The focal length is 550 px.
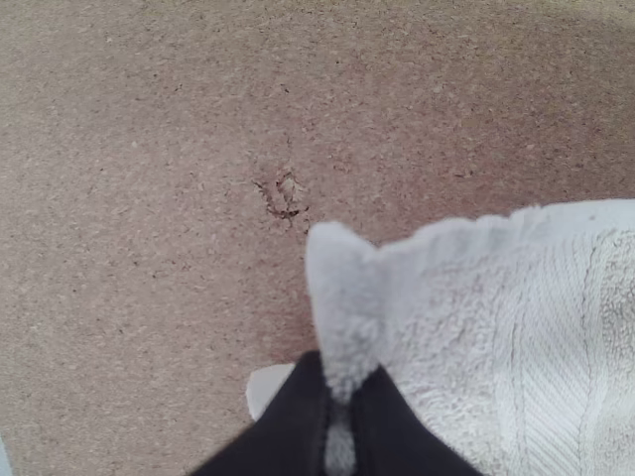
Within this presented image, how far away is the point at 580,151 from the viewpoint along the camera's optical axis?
0.157 m

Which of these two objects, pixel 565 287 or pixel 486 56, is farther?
pixel 486 56

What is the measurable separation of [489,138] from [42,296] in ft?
0.493

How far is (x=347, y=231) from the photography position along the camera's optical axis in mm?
152

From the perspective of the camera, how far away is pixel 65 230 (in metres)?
0.153

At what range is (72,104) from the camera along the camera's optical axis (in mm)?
153

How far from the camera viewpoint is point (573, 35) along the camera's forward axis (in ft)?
0.516

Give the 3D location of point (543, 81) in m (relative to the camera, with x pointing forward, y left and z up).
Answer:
(0.157, -0.064, 0.053)

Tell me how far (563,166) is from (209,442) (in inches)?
5.48

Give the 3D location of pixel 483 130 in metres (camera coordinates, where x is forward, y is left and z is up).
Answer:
(0.156, -0.042, 0.035)

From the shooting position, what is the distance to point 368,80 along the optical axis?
0.509 ft

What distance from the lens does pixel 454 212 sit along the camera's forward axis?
15.6cm

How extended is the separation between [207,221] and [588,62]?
134mm

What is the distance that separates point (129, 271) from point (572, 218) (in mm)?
128

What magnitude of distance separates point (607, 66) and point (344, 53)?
0.091m

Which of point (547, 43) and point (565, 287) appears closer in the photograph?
point (565, 287)

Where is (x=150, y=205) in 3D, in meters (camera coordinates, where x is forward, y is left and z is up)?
(0.154, 0.057, 0.013)

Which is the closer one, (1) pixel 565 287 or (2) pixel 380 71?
(1) pixel 565 287

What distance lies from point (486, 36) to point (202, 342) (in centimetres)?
12.8

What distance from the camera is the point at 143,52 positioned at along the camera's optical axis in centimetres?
15.3

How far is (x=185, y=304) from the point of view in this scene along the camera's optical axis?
0.154 metres
